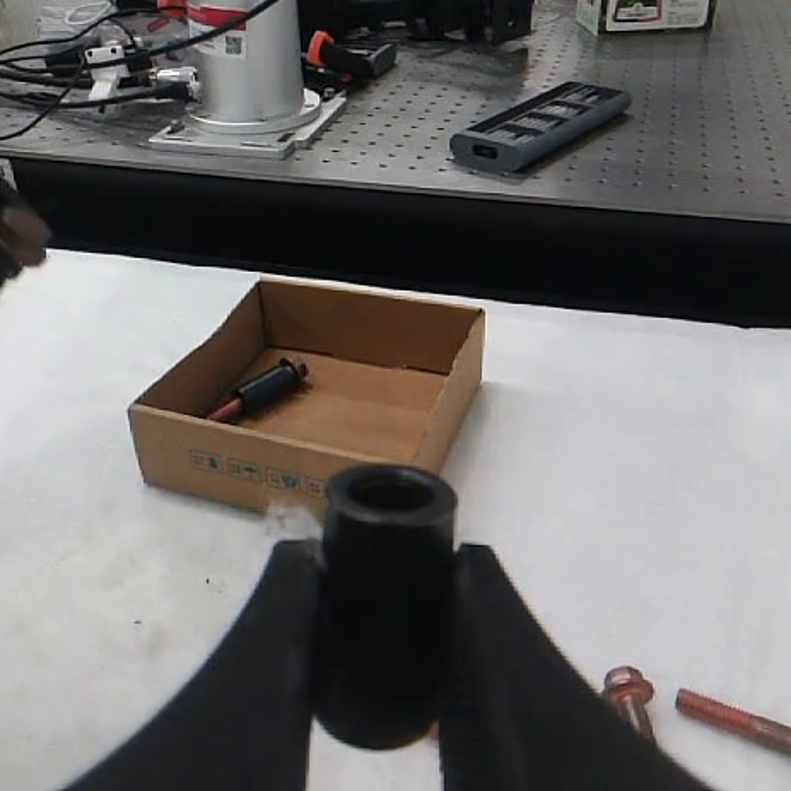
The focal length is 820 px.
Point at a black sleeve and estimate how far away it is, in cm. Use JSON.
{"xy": [386, 535], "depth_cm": 10.1}
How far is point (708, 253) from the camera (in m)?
0.593
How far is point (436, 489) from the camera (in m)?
0.109
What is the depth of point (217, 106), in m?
0.729
